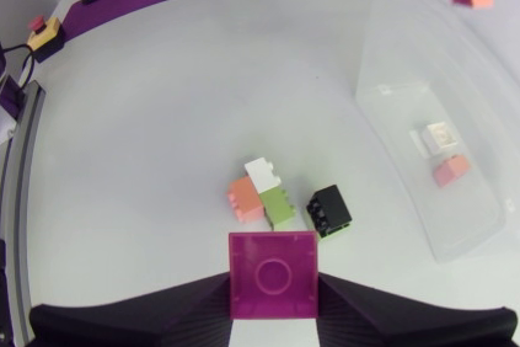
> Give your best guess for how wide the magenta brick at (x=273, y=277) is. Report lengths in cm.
3.0 cm
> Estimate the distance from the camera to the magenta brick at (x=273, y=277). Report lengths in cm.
9.5 cm
